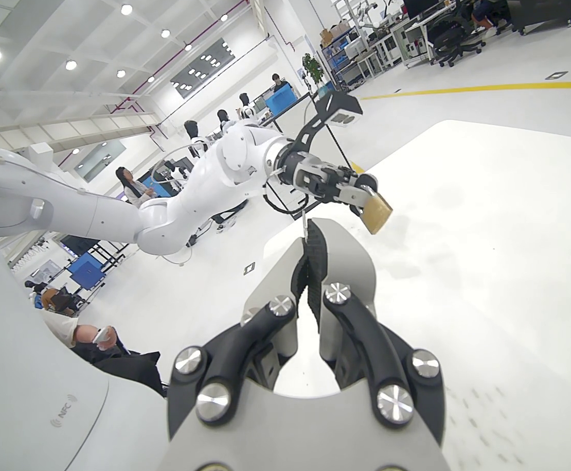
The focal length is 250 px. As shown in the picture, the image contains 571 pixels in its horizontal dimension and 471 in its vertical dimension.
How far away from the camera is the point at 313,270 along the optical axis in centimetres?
11.0

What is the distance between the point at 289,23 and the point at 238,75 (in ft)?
5.170

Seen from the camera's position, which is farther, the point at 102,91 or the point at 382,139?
the point at 102,91

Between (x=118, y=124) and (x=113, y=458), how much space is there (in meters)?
6.756

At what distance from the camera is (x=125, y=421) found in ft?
1.037

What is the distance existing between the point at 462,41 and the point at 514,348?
462.4 centimetres

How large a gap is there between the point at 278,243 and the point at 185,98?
602.8 cm

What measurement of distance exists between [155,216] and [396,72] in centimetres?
581.7

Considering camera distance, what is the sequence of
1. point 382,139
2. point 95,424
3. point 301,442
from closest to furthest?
point 301,442
point 95,424
point 382,139

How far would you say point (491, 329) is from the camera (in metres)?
0.220

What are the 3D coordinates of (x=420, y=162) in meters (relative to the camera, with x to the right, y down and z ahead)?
(0.299, -0.161, 0.523)

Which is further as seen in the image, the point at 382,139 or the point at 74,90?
the point at 74,90

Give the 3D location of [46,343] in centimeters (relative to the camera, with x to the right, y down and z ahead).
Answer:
(-31.2, 14.1, 30.8)

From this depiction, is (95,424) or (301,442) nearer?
(301,442)

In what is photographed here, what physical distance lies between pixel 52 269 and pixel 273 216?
440.7cm

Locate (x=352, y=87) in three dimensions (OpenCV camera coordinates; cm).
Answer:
(151.9, -333.2, 536.2)

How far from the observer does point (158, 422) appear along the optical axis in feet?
1.135

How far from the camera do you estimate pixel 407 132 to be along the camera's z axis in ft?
7.931

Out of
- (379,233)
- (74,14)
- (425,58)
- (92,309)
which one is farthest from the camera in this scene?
(92,309)

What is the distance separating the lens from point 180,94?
18.097 ft

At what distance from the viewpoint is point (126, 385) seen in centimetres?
36.7

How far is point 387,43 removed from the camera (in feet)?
14.974

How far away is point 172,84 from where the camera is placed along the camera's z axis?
542.8 centimetres
